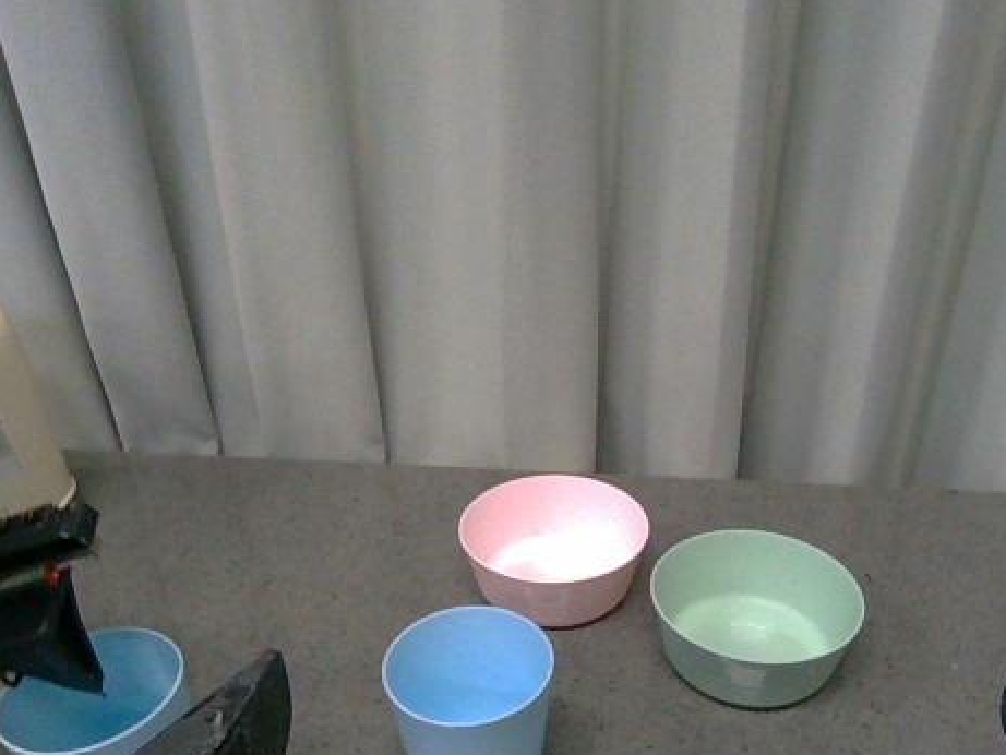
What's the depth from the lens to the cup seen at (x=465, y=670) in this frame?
It's 43.0 centimeters away.
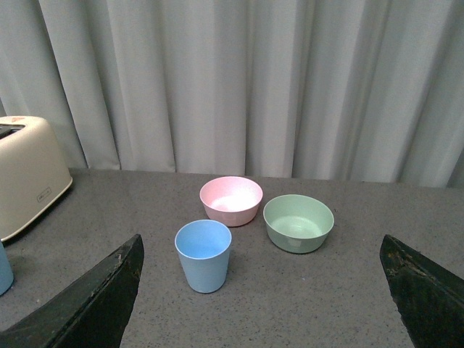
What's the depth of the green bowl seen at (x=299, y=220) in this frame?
It's 53.9 centimeters away.
